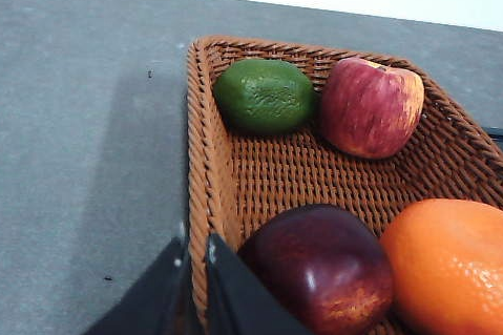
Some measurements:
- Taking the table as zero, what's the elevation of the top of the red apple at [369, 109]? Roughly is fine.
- Its top is 83 millimeters up.
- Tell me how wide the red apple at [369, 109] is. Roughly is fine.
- Looks like 68 millimeters.
